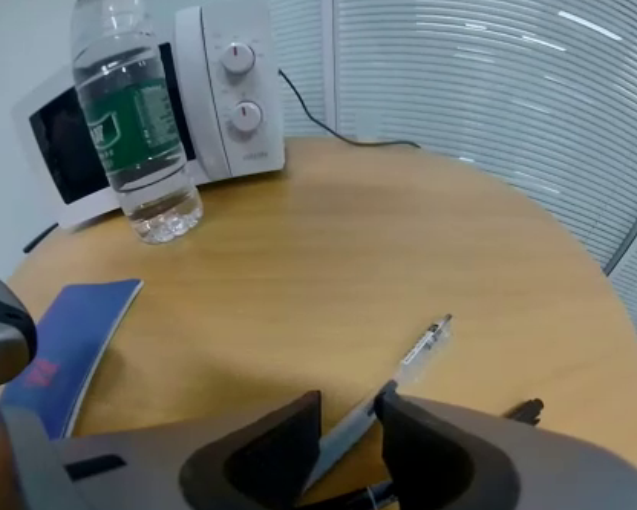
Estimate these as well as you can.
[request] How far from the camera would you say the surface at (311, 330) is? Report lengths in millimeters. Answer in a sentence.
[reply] It's about 142 mm away.
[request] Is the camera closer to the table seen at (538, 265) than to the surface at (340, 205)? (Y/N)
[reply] Y
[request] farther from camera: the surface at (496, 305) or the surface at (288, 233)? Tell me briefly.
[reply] Probably the surface at (288, 233).
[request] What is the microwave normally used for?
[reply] It is normally used for heating food and drinks.
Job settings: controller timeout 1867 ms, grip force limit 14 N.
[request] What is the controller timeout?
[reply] The controller timeout is 1867 ms.
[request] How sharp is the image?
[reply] Slightly soft, with low detail
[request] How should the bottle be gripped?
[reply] Grip it gently around the middle and keep it upright so the thin plastic isn't crushed.
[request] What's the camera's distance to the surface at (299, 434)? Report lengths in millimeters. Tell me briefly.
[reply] Looks like 77 mm.
